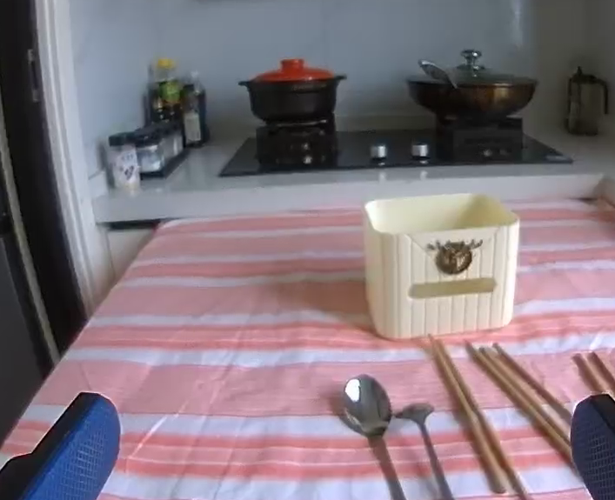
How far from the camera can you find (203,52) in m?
1.458

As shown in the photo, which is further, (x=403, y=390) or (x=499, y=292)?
(x=499, y=292)

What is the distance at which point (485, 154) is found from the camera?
115.1 centimetres

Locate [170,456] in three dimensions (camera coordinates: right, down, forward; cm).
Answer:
(-11.9, 17.7, 43.0)

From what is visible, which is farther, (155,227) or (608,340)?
(155,227)

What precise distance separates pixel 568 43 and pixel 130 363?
1.489 metres

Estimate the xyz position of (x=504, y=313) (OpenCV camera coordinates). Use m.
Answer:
(0.222, 0.072, 0.576)

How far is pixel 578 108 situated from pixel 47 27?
53.07 inches

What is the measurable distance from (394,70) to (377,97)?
0.308 feet

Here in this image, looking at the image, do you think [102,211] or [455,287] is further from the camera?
[102,211]

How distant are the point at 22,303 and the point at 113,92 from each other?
51.2 centimetres

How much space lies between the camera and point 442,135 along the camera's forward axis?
1.257 metres

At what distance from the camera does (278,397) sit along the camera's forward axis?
1.654 ft

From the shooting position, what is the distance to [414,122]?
1514mm

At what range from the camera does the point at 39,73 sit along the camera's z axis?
0.861 metres

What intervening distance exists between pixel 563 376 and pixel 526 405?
7.1cm

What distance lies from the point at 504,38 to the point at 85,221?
1.227 metres

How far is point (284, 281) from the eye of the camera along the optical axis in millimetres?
742

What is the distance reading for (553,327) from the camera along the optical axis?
1.856 ft

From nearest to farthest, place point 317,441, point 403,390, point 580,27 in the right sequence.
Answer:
point 317,441 → point 403,390 → point 580,27

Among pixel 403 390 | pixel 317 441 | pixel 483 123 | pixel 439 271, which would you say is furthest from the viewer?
pixel 483 123

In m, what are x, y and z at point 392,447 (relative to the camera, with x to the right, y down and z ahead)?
(0.070, 0.166, 0.428)

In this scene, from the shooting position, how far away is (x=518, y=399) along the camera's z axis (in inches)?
18.03
